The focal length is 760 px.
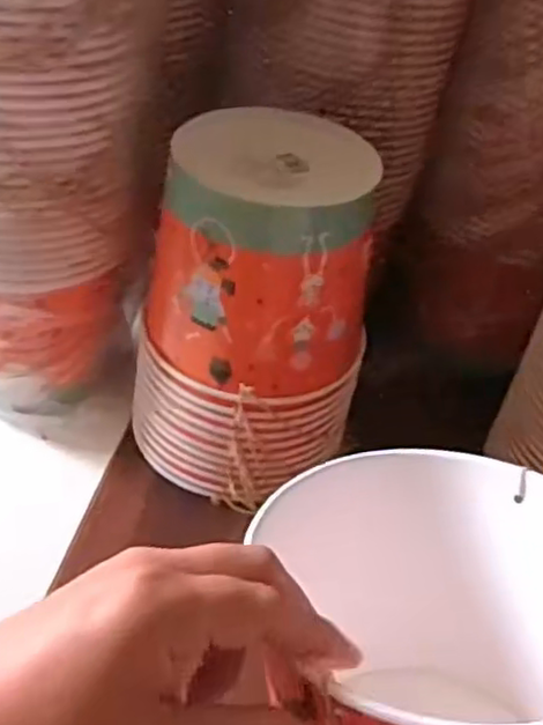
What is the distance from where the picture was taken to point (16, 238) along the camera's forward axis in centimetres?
47.7

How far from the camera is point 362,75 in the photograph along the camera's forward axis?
0.534 m

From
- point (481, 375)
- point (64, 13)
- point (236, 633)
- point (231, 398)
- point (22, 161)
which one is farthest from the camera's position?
point (481, 375)

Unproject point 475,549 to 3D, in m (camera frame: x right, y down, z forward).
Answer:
(0.102, 0.093, 0.385)

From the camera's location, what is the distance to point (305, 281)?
44.8 cm

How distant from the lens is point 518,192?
576 mm

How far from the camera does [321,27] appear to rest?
523mm

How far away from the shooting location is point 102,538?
51.0 centimetres

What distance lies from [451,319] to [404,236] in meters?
0.079

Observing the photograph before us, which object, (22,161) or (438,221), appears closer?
(22,161)

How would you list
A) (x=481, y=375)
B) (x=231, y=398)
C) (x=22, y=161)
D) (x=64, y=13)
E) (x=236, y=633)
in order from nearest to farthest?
(x=236, y=633)
(x=64, y=13)
(x=22, y=161)
(x=231, y=398)
(x=481, y=375)

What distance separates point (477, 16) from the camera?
533 mm

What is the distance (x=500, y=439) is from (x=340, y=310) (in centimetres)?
20.4

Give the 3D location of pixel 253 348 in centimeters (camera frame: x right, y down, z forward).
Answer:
(-1.1, -0.9, 46.6)

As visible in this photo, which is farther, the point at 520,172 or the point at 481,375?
the point at 481,375

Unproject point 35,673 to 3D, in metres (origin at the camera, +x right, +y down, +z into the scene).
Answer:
(-0.069, 0.091, 0.223)

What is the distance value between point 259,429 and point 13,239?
0.655 ft

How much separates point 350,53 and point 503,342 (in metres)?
0.260

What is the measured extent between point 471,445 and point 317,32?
35.3 cm

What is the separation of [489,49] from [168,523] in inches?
15.97

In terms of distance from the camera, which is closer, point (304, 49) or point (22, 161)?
point (22, 161)

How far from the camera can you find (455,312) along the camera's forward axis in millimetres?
631

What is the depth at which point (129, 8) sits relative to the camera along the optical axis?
429mm
